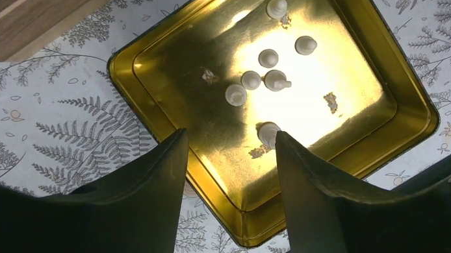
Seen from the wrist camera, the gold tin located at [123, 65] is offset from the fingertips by 0.081 m to the left.
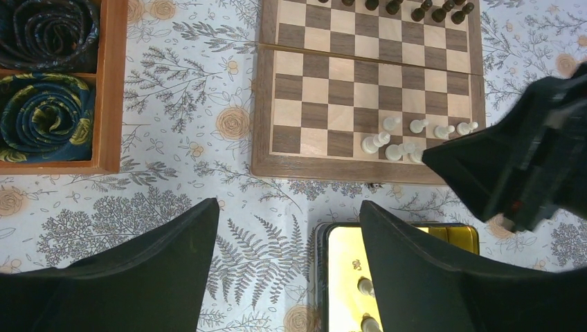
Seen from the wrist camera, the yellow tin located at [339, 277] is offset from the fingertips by 0.053 m to the right.
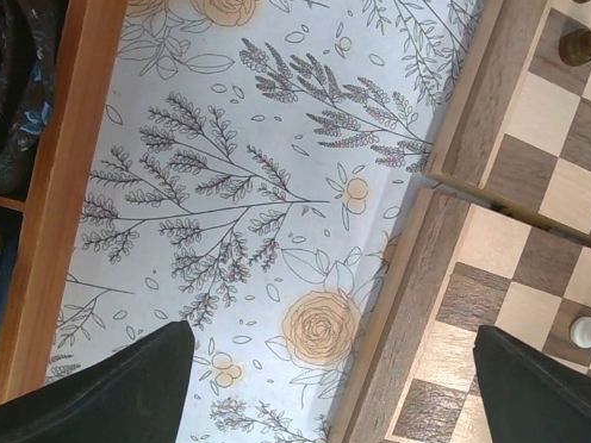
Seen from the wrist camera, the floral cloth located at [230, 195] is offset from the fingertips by 0.051 m to the left.
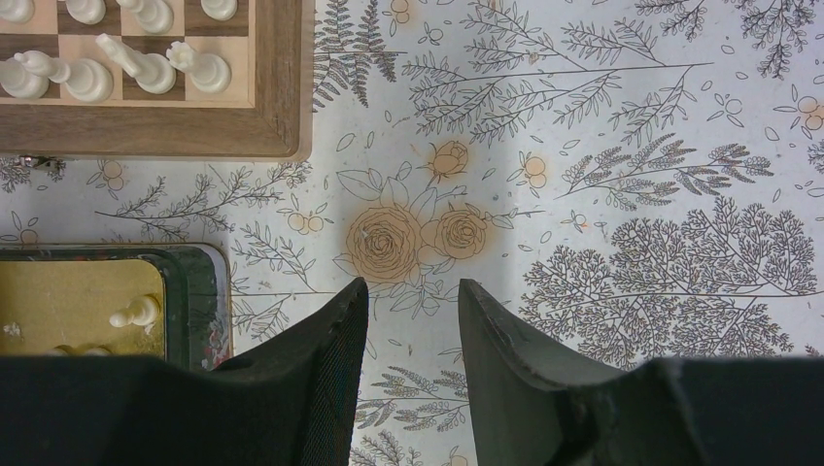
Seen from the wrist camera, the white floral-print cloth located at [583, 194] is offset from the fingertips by 0.088 m to the right.
